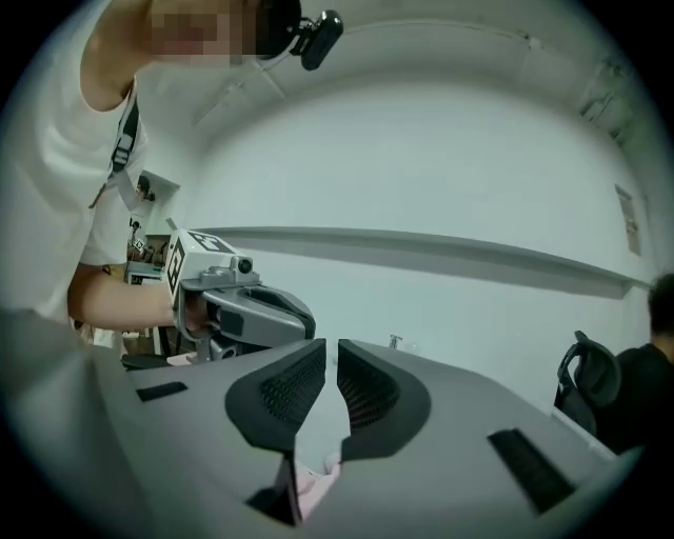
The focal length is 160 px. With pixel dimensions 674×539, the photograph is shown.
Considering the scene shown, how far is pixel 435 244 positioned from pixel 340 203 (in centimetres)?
53.9

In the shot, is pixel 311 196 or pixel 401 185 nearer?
pixel 401 185

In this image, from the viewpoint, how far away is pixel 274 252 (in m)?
1.130

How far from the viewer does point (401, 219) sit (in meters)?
0.670

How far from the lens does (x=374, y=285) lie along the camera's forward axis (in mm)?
832

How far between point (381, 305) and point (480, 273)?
0.541 meters

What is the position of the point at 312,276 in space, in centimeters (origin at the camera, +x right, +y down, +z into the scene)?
(-13.6, 7.2, 98.5)

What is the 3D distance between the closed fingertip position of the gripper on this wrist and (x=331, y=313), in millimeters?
837

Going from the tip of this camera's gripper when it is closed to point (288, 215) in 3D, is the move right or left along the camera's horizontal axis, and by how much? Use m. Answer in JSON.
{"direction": "left", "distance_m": 0.275}

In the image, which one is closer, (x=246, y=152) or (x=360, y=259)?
(x=360, y=259)

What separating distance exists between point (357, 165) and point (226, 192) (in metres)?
1.261

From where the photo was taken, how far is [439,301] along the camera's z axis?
69.3 cm

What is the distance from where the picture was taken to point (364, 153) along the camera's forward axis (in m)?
0.786

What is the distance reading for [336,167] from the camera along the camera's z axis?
84.3 cm

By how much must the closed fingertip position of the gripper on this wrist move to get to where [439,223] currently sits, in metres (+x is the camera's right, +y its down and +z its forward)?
(0.465, -0.232, 0.497)

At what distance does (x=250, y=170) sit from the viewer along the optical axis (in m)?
1.176

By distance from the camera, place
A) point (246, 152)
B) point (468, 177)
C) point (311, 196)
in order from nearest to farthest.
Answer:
point (468, 177) → point (311, 196) → point (246, 152)

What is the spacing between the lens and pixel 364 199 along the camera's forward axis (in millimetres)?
752

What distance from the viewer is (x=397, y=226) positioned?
0.675 meters

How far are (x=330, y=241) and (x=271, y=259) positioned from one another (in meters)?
0.486

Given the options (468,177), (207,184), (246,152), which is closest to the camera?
(468,177)

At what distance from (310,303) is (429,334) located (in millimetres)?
694

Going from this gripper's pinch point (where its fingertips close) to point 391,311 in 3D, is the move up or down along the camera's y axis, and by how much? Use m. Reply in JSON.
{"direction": "down", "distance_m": 0.188}

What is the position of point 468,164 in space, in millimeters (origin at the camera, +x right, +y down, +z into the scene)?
(660, -493, 564)

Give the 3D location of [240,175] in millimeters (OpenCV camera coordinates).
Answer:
(-857, -824, 1224)

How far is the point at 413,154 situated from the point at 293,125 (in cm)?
102.9
